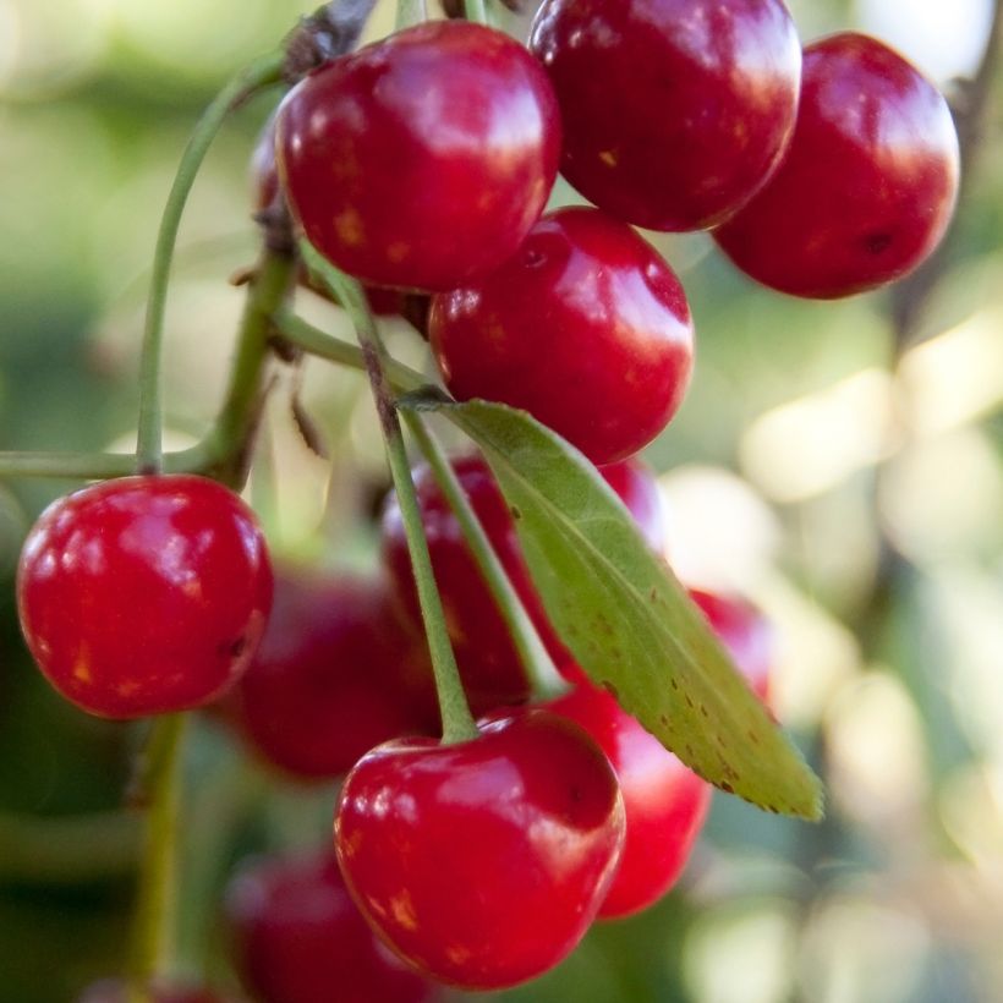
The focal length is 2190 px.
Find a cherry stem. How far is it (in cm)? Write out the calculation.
Position in the image: (406, 499)
Endpoints: (303, 239), (465, 738)
Size in the image = √((465 − 303)² + (738 − 239)²) = 525 px
Physical size ≈ 3.8 cm
Depth = focal length × physical size / size in the image = 2190 × 3.8 / 525 = 15.9 cm
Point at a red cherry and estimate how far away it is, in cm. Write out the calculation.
Position in the image: (482, 848)
Endpoints: (352, 889), (621, 801)
Size in the image = √((621 − 352)² + (889 − 801)²) = 283 px
Physical size ≈ 2.0 cm
Depth = focal length × physical size / size in the image = 2190 × 2.0 / 283 = 15.5 cm
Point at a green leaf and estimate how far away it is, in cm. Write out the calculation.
Position in the image: (632, 612)
Endpoints: (412, 395), (805, 817)
Size in the image = √((805 − 412)² + (817 − 395)²) = 577 px
Physical size ≈ 4.0 cm
Depth = focal length × physical size / size in the image = 2190 × 4.0 / 577 = 15.2 cm
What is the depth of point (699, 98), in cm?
15.7
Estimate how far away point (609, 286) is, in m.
0.16
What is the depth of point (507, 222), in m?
0.15
